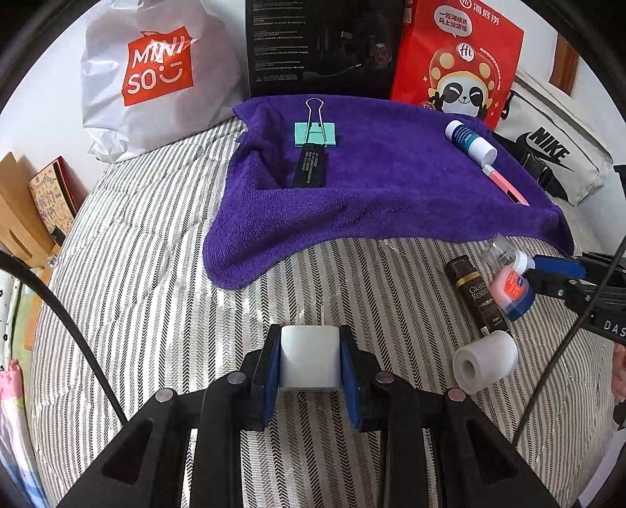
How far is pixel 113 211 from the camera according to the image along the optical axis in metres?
0.182

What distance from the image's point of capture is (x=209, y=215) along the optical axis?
0.574ft

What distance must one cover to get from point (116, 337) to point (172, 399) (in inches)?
3.92

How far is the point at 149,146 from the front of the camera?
231 millimetres

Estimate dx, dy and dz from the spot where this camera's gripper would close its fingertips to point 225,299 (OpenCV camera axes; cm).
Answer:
(-5.0, -1.8, 0.7)

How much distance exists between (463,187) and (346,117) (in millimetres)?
164

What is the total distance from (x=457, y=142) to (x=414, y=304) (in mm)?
264

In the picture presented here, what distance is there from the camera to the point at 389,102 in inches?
9.78

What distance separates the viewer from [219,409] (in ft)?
0.199

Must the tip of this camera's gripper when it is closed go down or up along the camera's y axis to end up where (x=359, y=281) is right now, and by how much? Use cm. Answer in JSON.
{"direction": "up", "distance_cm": 2.8}

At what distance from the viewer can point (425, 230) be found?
15.7 centimetres

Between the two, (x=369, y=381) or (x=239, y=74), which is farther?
(x=239, y=74)

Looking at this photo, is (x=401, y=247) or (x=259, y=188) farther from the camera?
(x=401, y=247)

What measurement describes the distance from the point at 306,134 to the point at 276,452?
25.7 centimetres

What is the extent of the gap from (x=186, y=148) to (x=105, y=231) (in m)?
0.140

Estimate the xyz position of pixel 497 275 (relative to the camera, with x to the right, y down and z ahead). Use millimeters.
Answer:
(139, 3, 137)

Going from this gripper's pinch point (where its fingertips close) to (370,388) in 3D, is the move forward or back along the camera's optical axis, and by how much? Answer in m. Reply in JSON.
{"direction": "back", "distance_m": 0.056}

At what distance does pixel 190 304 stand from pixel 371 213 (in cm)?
12.5

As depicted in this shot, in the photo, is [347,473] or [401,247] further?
[401,247]

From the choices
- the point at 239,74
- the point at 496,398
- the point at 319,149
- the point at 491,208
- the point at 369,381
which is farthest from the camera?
the point at 239,74

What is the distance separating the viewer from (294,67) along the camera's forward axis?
0.234m

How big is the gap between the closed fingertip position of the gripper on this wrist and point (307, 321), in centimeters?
0.7

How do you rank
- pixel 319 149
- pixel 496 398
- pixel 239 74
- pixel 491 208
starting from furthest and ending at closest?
pixel 239 74 > pixel 319 149 > pixel 491 208 > pixel 496 398

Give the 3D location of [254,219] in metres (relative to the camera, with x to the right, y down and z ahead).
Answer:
(-0.030, -0.029, 0.128)

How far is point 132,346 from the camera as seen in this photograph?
116 mm

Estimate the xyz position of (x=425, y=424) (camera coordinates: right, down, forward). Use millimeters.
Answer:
(40, 52, 63)

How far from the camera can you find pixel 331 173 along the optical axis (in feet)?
0.647
